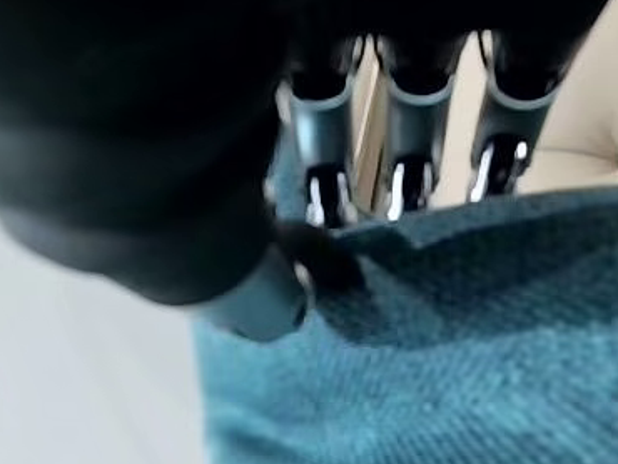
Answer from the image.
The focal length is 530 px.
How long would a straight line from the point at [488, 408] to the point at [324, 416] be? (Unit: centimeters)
3.5 centimeters

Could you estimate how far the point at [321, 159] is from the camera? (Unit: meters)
0.145 meters

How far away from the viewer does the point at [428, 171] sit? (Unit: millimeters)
153 millimeters

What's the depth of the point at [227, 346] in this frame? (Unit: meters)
0.126 meters

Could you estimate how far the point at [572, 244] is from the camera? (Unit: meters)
0.091 meters

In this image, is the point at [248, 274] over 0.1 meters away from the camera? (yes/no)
no

